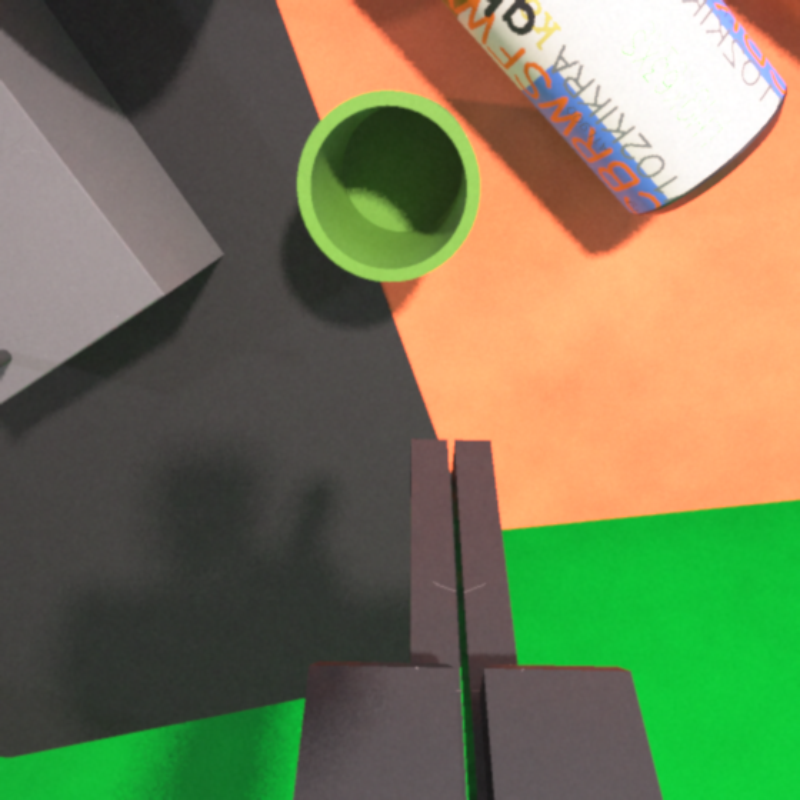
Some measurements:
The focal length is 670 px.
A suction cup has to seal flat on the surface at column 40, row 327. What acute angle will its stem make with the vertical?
approximately 0 degrees

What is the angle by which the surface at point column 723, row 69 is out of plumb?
approximately 64 degrees

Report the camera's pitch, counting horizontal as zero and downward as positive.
approximately 65 degrees

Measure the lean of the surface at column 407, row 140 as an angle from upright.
approximately 90 degrees

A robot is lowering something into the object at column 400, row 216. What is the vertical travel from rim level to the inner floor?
approximately 5.5 centimeters

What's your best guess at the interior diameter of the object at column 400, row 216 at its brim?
approximately 4.4 centimeters

